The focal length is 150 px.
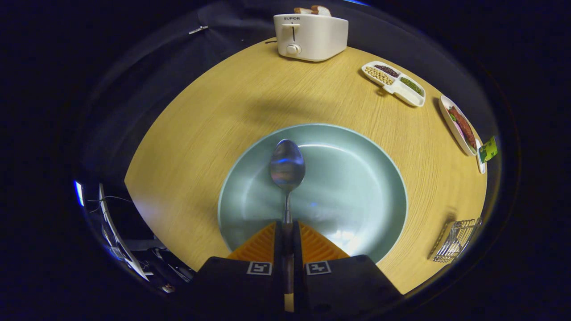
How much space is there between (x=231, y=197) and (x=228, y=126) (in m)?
0.123

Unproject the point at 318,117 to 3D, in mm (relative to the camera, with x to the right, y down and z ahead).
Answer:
(41, -79, 190)

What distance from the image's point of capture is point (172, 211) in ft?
0.513

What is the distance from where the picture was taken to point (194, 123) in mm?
204

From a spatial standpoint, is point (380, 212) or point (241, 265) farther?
point (380, 212)

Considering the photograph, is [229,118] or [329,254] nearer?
[329,254]

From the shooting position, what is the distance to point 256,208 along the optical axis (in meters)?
0.141

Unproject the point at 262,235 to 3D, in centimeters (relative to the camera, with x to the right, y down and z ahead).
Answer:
(-2.2, 6.7, 11.0)

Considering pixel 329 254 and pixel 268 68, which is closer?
pixel 329 254

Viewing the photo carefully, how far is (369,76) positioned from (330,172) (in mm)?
255

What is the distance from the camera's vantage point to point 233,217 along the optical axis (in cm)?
13.0

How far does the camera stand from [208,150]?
0.183 meters

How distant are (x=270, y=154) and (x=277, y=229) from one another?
8.5cm

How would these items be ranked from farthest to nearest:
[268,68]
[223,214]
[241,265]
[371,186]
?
[268,68] → [371,186] → [223,214] → [241,265]

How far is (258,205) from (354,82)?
28.8cm

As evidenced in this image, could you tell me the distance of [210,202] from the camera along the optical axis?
0.518ft

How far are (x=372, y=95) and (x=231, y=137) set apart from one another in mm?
249

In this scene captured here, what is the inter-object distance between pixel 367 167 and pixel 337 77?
21.2 centimetres

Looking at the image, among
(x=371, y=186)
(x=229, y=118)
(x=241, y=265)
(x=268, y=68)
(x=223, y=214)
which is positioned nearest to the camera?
(x=241, y=265)

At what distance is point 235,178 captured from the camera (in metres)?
0.135

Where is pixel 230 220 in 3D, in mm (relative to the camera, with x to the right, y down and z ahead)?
(-57, 60, 127)

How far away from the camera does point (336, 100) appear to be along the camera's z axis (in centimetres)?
20.0

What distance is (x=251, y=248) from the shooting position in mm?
88
